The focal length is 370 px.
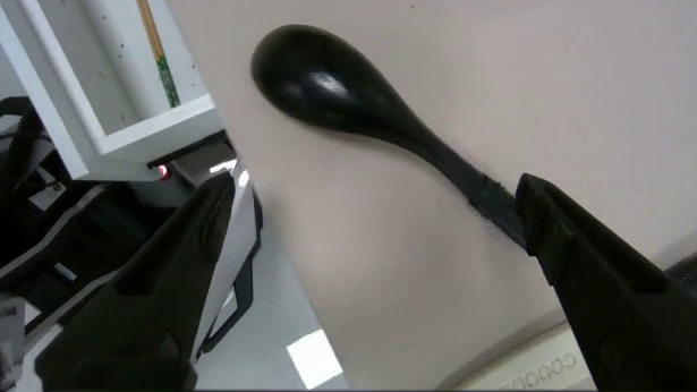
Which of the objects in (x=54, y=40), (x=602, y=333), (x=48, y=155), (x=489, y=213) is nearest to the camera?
(x=602, y=333)

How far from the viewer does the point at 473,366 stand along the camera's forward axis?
0.605ft

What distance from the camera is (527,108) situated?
185mm

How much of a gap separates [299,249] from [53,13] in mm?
488

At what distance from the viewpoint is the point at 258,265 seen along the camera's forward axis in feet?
2.855

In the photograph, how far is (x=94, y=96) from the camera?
43.6 cm

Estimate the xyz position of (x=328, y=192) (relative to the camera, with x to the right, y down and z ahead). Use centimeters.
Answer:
(-1.0, -0.2, 17.0)

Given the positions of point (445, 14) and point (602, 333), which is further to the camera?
point (445, 14)

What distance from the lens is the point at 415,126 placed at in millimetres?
147

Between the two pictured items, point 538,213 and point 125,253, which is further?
point 125,253

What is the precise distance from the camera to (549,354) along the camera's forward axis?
0.604 feet

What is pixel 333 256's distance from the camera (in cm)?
17.1

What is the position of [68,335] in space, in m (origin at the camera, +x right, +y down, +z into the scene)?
(-0.050, 0.025, 0.066)

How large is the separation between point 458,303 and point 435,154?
7.9cm

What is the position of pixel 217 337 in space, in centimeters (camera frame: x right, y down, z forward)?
(-27.1, 29.0, 75.6)

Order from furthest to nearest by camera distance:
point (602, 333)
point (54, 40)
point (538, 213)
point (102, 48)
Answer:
point (102, 48)
point (54, 40)
point (538, 213)
point (602, 333)

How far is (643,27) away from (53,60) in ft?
1.752

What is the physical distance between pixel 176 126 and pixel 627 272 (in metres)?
0.452

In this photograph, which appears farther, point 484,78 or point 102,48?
point 102,48

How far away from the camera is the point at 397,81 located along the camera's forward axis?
173mm

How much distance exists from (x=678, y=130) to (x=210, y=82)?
24.7 cm

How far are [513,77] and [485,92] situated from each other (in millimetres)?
17

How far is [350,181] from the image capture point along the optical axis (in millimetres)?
171
